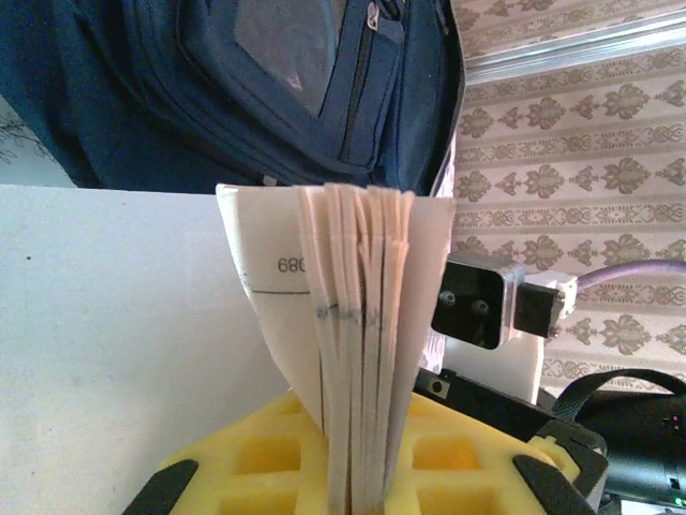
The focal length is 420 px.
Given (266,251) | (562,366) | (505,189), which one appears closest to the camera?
(266,251)

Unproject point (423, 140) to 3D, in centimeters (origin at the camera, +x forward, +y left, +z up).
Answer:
(36.9, -6.8, 10.4)

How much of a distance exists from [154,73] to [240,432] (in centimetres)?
14.5

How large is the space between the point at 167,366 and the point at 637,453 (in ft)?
0.769

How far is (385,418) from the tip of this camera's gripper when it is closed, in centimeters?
3.8

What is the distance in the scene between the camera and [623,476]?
8.56 inches

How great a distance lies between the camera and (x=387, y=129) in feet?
1.022

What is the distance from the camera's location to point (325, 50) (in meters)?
0.233

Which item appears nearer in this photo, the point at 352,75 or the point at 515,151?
the point at 352,75

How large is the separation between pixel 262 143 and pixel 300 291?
168mm

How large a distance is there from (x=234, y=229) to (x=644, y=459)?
25.0 centimetres

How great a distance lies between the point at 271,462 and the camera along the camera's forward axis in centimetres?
7.0

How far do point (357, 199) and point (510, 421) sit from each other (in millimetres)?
173

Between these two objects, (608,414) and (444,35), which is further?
(444,35)

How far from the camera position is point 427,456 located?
67 mm

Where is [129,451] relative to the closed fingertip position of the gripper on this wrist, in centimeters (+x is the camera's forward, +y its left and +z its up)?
(1.2, 5.8, -1.5)

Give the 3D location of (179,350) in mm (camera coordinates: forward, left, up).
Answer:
(114, 46, -25)

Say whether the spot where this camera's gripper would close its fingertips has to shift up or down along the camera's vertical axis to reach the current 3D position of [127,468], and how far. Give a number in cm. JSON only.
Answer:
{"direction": "down", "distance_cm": 1.9}

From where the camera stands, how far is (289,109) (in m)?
0.212

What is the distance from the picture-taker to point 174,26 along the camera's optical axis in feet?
0.516

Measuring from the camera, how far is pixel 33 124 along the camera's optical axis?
18.3cm

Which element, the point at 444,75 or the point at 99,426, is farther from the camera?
the point at 444,75

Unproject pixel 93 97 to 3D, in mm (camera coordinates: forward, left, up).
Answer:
(167, 102, 65)

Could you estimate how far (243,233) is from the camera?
0.061 meters

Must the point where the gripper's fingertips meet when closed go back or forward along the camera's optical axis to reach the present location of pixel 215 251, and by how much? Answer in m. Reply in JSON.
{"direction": "forward", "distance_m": 0.027}

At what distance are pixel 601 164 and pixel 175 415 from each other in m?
0.861

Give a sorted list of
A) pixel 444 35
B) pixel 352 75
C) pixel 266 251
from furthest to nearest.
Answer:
pixel 444 35 → pixel 352 75 → pixel 266 251
